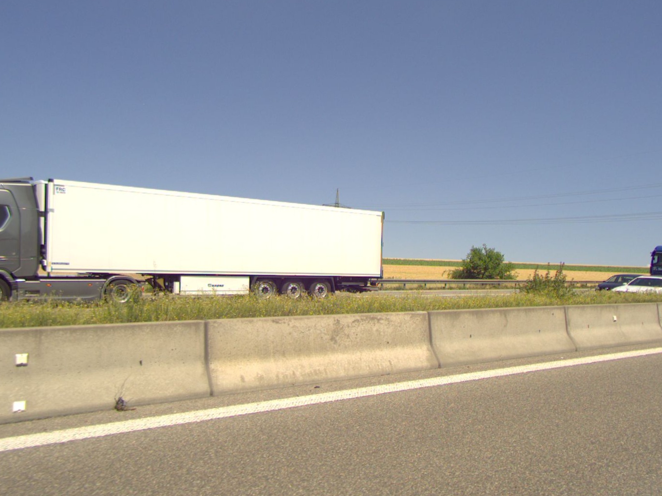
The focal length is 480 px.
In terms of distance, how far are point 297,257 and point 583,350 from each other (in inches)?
496

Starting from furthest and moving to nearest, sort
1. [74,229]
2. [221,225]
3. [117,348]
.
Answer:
[221,225]
[74,229]
[117,348]

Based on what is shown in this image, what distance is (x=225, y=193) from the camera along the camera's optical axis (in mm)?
18109

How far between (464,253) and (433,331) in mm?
43346

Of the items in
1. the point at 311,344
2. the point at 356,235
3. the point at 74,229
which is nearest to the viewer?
the point at 311,344

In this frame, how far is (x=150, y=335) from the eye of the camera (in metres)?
5.10

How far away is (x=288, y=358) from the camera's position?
5910 mm

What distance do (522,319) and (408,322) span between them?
8.74 ft

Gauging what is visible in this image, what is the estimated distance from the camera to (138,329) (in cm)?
504

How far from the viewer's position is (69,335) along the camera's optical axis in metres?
4.65

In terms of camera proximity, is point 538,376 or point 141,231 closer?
point 538,376

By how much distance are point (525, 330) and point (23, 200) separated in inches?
576

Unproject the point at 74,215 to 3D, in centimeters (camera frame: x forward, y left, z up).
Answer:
(1527, 837, 104)

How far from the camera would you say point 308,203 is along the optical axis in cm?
2006

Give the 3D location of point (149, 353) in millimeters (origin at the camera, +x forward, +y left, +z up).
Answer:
(5049, 1963, -1093)

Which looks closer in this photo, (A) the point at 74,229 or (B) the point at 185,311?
(B) the point at 185,311

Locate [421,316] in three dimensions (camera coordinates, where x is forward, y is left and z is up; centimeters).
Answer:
(731, -137, -100)

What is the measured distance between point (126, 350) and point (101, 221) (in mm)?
12249

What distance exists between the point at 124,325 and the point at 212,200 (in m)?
13.3

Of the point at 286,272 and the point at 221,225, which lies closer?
the point at 221,225

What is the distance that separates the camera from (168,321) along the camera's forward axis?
5.20 m

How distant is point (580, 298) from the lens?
11.8 meters

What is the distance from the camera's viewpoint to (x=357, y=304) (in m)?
8.12
